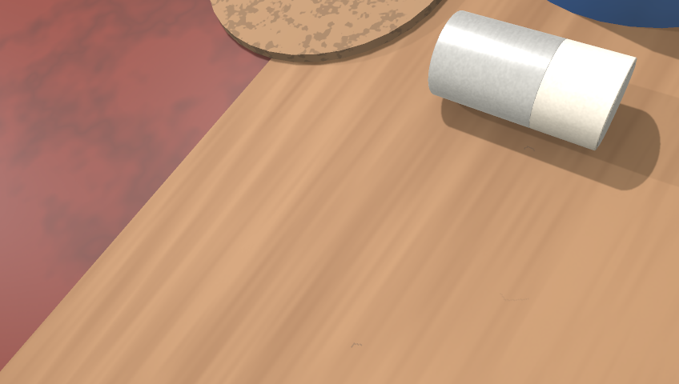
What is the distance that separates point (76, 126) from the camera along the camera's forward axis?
0.681 ft

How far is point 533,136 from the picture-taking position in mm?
161

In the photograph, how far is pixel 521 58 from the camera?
144mm

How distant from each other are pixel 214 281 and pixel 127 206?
0.046 m

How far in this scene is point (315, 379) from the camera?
14.4 cm

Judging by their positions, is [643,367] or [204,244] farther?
[204,244]

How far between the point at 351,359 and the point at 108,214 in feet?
0.325

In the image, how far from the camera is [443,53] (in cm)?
15.3

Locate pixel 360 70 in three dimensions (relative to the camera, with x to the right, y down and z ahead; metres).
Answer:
(0.007, -0.042, 0.188)

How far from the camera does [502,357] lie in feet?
0.445

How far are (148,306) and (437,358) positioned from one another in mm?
88

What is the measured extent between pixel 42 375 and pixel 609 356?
15.8cm

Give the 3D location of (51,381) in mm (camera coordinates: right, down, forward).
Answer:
(-86, 56, 161)

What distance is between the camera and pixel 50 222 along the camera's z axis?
0.621 feet

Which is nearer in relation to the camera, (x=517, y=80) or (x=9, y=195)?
(x=517, y=80)

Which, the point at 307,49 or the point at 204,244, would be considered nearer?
the point at 204,244

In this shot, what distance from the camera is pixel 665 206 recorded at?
0.470ft
